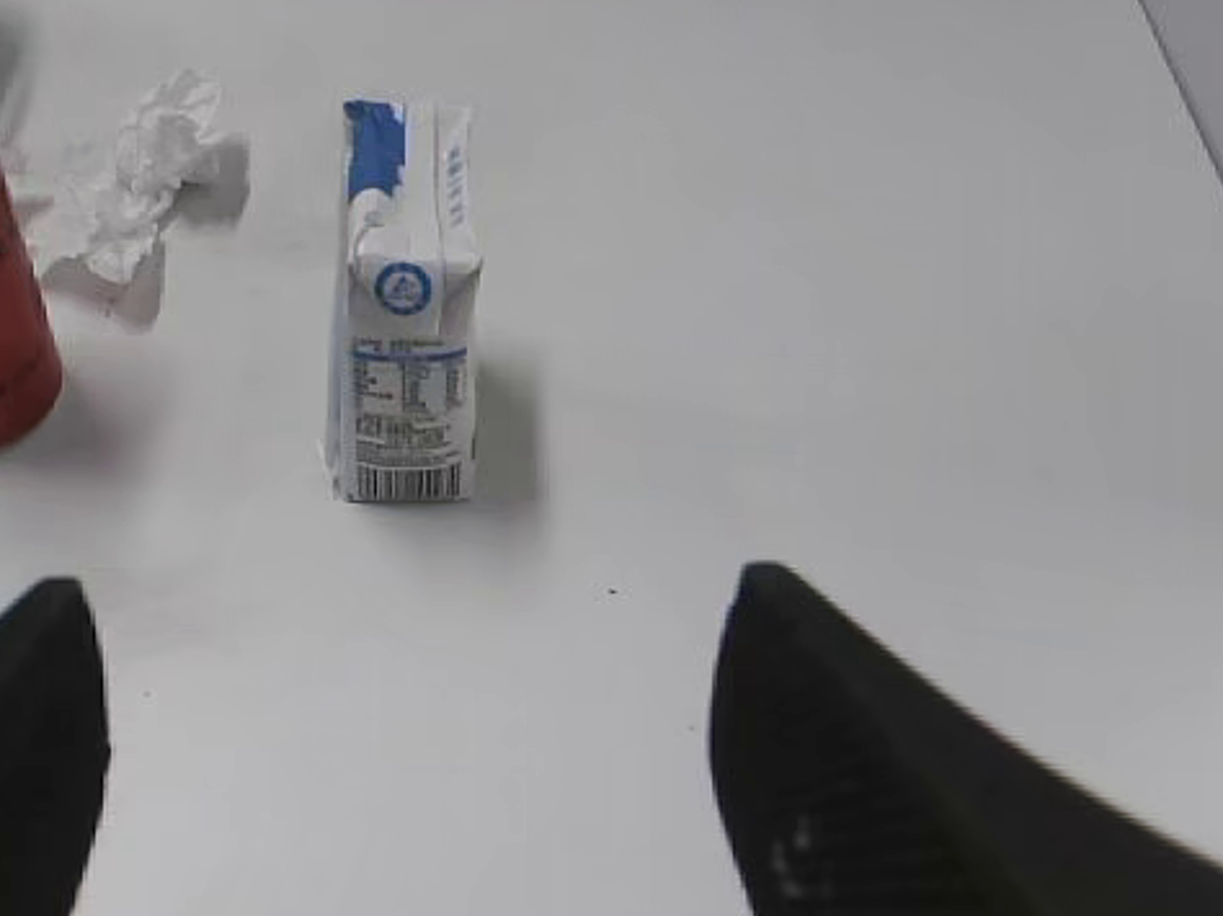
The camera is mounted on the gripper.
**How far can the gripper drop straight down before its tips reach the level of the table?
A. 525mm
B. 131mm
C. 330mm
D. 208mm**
D

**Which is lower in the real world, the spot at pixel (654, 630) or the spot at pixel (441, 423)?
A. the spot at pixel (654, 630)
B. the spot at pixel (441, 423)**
A

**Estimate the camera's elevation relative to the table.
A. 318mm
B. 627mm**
A

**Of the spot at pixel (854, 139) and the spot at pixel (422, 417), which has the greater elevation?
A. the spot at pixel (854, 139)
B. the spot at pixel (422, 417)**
B

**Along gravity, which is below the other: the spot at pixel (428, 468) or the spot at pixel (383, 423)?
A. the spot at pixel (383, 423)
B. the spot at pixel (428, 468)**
B

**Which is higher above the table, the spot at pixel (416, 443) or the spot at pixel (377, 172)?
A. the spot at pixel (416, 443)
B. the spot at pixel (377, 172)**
B

